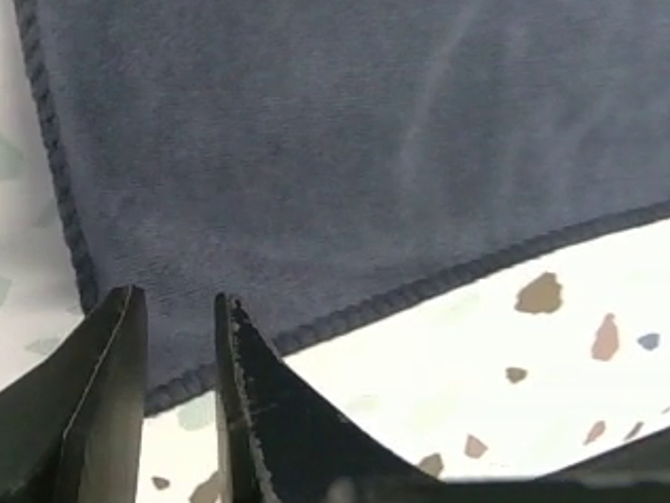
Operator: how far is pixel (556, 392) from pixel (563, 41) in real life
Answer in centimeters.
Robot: approx 12.4 centimeters
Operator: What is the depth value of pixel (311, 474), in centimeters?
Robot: 7.3 centimeters from the camera.
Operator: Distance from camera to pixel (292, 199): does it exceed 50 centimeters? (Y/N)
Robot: N
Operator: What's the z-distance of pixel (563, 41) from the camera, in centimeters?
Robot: Depth: 21.0 centimeters.
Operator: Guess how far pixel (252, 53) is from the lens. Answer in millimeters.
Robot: Around 171 millimeters.
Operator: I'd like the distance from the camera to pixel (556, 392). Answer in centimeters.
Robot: I'd say 28.5 centimeters.
